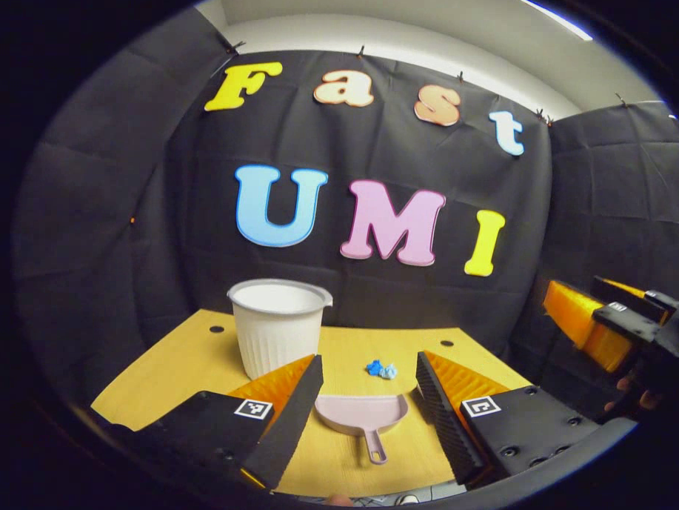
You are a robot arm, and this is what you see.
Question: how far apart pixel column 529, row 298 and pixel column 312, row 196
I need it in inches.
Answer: Roughly 30.6in.

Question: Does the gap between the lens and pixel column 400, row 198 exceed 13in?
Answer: Yes.

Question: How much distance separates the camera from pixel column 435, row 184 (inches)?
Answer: Roughly 22.2in.

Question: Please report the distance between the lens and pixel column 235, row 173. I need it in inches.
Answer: Roughly 21.6in.

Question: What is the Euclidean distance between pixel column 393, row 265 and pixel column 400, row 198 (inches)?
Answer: Roughly 7.8in.

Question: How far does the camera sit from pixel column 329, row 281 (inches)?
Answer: Roughly 24.0in.

